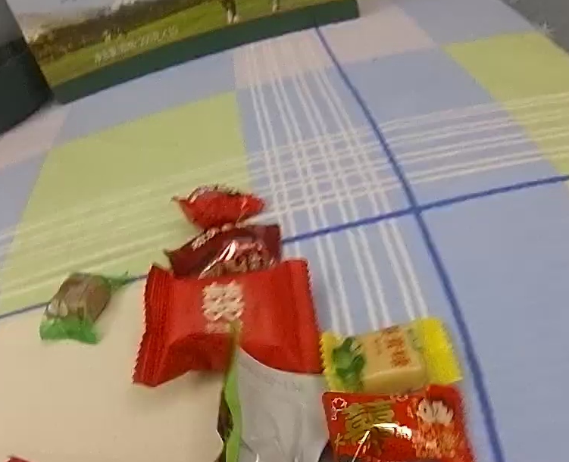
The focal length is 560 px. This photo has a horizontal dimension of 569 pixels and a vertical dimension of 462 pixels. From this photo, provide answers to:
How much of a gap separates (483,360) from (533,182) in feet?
0.356

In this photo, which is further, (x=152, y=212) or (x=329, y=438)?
(x=152, y=212)

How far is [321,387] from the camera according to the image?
185 mm

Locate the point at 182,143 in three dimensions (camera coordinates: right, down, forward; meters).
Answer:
(-0.063, -0.057, 0.354)

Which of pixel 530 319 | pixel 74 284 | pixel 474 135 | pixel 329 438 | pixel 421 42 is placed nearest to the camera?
pixel 329 438

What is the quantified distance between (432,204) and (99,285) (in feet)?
0.519

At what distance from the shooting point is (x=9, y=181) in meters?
0.387

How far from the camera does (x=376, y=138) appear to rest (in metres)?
0.307

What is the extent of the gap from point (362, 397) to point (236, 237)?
0.102 meters

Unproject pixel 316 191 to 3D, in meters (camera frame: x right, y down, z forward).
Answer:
(0.016, -0.020, 0.281)

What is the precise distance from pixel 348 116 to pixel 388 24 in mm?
154

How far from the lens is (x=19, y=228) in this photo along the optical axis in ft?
1.083

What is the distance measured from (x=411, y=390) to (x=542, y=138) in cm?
17.4

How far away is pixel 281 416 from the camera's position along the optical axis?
15.3 centimetres

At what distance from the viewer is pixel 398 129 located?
1.019ft

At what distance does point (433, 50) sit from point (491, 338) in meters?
0.256

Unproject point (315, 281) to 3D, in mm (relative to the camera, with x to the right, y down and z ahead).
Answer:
(13, 21, 236)

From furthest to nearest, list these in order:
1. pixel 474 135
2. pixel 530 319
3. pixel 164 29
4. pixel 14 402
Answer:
pixel 164 29 → pixel 474 135 → pixel 14 402 → pixel 530 319

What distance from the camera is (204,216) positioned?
0.872ft

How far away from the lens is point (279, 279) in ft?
0.707

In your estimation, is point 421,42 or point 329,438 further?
point 421,42

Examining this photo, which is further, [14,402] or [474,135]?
[474,135]

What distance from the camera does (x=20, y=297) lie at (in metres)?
0.278
